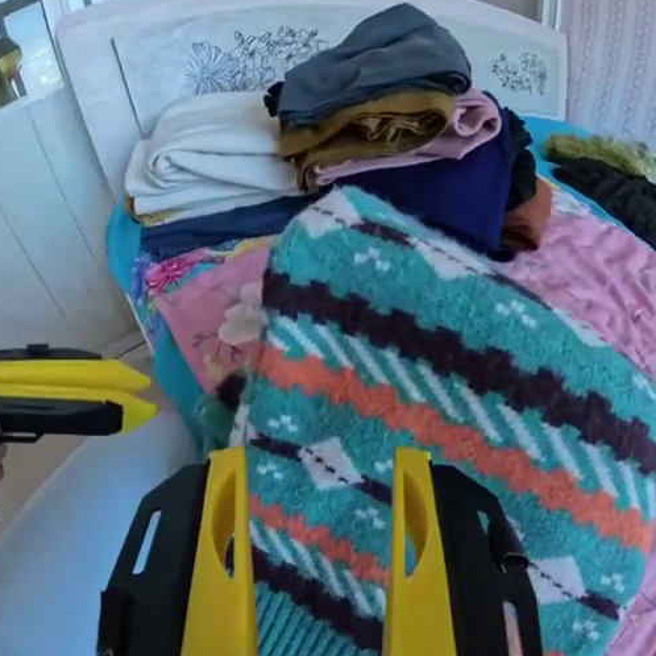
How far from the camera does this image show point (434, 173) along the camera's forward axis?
402 mm

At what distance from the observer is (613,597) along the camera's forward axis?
0.412 feet

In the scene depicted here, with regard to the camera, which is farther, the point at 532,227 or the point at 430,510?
the point at 532,227

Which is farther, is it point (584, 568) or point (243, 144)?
point (243, 144)

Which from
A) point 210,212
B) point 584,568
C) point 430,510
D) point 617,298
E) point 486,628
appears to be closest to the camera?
point 486,628

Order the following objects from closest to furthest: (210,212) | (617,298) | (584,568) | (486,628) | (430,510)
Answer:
(486,628)
(430,510)
(584,568)
(617,298)
(210,212)

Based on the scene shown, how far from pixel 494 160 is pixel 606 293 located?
0.21m

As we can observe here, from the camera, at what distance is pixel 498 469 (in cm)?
16.5

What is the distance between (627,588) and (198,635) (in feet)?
0.70

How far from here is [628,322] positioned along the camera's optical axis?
37.3 centimetres

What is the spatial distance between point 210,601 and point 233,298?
39.0cm

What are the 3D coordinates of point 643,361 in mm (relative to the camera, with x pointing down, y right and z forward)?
(8, 348, 332)

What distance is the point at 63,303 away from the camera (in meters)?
0.88

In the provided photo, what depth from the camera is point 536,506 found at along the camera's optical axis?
0.504ft

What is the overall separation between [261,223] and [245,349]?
231 mm

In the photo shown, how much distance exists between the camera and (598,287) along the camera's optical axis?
416 millimetres

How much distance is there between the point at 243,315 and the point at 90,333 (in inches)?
33.01

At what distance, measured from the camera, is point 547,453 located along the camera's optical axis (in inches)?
6.25

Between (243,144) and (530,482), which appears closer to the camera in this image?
(530,482)

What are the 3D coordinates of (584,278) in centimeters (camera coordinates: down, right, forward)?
(-8.5, 32.6, 42.9)

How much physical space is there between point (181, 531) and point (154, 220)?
1.820 ft

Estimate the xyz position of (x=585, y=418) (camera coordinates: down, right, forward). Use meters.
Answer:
(0.036, 0.128, 0.157)

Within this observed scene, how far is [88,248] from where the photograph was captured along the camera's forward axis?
2.794ft
